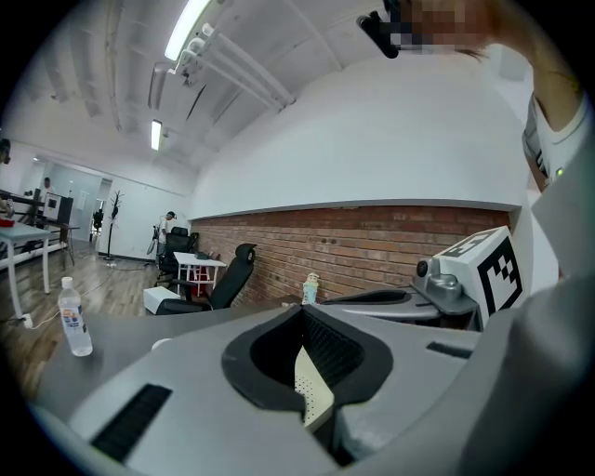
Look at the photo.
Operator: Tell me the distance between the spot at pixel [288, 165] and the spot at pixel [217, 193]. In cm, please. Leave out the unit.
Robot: 163
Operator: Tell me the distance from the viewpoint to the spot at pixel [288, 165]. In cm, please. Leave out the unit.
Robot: 113
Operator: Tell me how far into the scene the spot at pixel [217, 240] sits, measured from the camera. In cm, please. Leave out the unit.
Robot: 212
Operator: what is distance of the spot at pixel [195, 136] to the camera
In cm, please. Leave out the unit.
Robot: 233
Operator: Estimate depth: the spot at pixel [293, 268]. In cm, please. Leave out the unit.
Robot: 109
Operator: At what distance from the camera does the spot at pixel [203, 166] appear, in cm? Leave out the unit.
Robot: 360
